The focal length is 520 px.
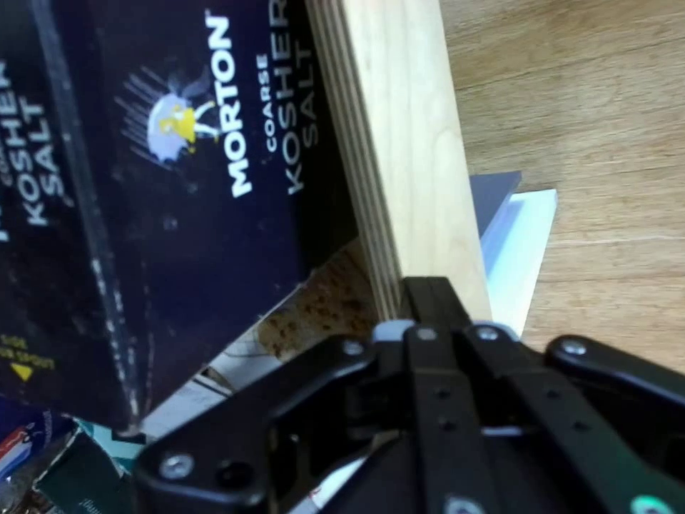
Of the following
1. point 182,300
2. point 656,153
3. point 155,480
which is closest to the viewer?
point 155,480

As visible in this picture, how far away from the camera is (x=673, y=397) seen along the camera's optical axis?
0.345 ft

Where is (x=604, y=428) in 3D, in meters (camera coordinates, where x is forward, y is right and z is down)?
(0.090, 0.044, 0.029)

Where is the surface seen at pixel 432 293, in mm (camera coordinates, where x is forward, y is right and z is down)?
(156, 27, 11)

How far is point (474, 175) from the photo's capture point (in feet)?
4.72

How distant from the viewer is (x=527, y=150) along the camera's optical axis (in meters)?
1.36

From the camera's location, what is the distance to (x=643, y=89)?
1199 mm

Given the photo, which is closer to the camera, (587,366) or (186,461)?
(186,461)

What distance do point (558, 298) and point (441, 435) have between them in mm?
1508

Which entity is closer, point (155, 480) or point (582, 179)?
point (155, 480)

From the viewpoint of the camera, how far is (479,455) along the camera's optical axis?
0.264 ft

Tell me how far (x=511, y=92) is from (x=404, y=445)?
1370 millimetres

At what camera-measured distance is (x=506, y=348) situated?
124mm

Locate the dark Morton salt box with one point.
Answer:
(224,178)

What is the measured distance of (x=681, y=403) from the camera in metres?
0.10

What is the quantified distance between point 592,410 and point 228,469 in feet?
0.21

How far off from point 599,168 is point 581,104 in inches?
6.44

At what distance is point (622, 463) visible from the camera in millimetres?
79
